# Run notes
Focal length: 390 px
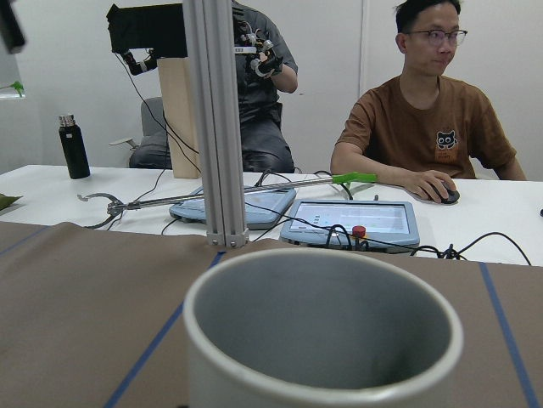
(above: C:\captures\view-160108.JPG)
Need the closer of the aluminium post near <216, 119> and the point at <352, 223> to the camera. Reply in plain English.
Weighing the aluminium post near <216, 119> against the point at <352, 223> for camera distance, the nearer is the aluminium post near <216, 119>.
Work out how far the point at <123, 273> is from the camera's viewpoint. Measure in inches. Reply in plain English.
From the lens, the point at <123, 273> is about 24.1 inches away.
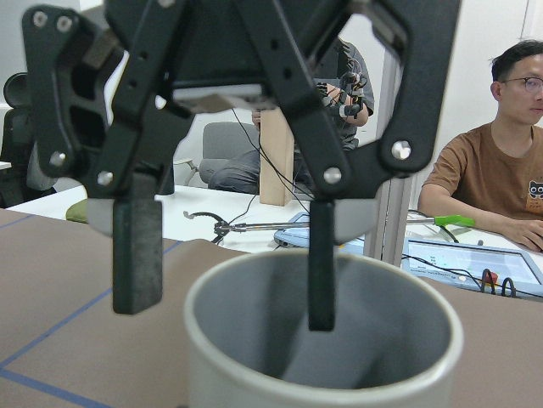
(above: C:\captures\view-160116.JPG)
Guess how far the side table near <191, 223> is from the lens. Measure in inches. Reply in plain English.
The picture puts the side table near <191, 223> at a depth of 47.0 inches.
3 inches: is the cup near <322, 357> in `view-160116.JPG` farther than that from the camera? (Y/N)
Y
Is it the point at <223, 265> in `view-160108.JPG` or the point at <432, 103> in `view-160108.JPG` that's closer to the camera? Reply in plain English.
Looking at the point at <223, 265> in `view-160108.JPG` and the point at <432, 103> in `view-160108.JPG`, what sits nearer the lens is the point at <223, 265> in `view-160108.JPG`.
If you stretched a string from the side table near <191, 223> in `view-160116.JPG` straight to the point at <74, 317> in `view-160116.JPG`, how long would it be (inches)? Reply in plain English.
distance from the side table near <191, 223> in `view-160116.JPG` to the point at <74, 317> in `view-160116.JPG` is roughly 25.7 inches
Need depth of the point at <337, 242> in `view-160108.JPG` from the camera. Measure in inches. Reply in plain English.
Looking through the camera, the point at <337, 242> in `view-160108.JPG` is about 32.3 inches away.
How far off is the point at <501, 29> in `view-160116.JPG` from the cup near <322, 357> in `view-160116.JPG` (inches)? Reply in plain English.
The real-world distance between the cup near <322, 357> in `view-160116.JPG` and the point at <501, 29> in `view-160116.JPG` is approximately 100.3 inches.
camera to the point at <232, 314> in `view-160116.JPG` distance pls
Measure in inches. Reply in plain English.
In camera coordinates, the point at <232, 314> in `view-160116.JPG` has a depth of 5.6 inches.
